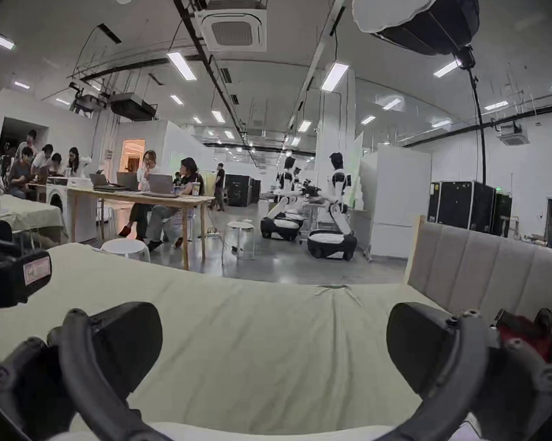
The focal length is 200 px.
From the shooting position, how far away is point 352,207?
10.590 ft

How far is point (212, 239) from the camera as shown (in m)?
3.200

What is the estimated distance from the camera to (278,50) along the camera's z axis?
4.319m

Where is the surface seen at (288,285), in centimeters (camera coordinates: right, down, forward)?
(5.8, 29.6, 88.9)

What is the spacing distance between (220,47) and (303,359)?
3.870 metres

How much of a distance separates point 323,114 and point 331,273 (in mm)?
4876

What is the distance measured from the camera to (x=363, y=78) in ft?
16.783

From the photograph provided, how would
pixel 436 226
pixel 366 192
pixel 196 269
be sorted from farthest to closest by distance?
pixel 366 192 → pixel 196 269 → pixel 436 226

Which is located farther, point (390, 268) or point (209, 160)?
point (209, 160)

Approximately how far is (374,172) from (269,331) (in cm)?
295.2

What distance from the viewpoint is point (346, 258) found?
2753 mm

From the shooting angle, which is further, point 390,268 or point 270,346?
point 390,268

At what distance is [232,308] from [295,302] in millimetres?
240

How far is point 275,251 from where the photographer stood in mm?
2999

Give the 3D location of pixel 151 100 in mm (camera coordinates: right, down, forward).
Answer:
(-5451, -5119, 6604)

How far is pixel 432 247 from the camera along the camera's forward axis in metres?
0.755

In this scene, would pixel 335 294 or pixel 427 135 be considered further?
pixel 427 135

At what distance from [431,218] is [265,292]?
4.410m

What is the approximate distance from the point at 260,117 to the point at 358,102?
14.247ft

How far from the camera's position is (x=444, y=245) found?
684 mm

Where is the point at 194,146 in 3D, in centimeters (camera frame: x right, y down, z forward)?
(-362.3, -322.8, 804.1)

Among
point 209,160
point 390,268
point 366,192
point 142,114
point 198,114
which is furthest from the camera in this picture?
point 209,160

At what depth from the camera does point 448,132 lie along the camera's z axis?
4859 mm
